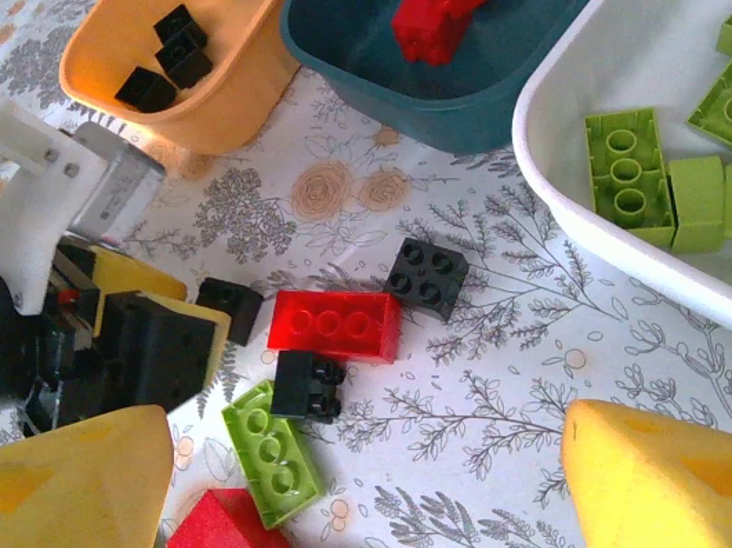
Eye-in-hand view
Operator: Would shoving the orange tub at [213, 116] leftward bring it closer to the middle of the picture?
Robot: no
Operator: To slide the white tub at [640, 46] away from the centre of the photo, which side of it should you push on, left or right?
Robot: left
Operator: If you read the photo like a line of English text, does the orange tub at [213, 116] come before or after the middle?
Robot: before
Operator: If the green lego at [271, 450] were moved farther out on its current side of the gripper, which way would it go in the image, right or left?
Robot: left
